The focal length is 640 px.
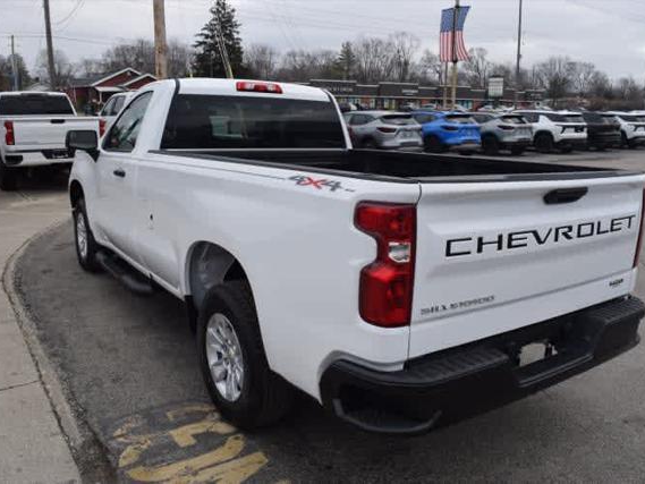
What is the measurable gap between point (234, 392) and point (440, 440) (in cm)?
115

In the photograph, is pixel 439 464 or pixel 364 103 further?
pixel 364 103

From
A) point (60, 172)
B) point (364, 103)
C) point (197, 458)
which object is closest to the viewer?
point (197, 458)

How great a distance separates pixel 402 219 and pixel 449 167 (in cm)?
219

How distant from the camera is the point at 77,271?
688cm

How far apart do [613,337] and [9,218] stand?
9.51 m

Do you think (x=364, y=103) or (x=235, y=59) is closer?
(x=235, y=59)

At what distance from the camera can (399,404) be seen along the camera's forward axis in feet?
8.00

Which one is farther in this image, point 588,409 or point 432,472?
point 588,409

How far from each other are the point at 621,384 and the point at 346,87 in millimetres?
68677

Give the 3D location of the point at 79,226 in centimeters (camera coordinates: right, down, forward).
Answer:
(-255, -17, 671)

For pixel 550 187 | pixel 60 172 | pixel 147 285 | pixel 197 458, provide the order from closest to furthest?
pixel 550 187
pixel 197 458
pixel 147 285
pixel 60 172

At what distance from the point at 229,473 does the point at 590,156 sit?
23.5 meters

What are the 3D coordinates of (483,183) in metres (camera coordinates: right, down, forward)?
(0.64, -0.24, 2.53)

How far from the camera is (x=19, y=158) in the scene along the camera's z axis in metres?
12.4

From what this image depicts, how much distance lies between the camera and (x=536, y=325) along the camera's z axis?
9.68ft

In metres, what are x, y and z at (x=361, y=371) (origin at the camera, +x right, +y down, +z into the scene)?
(0.15, 0.50, 2.44)

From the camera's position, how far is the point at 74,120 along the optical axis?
495 inches

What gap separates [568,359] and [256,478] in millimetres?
1597

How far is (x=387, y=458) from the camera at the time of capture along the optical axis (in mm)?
3265

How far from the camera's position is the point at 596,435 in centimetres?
349

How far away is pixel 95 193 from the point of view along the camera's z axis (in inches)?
226

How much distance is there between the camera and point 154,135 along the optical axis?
14.9 feet
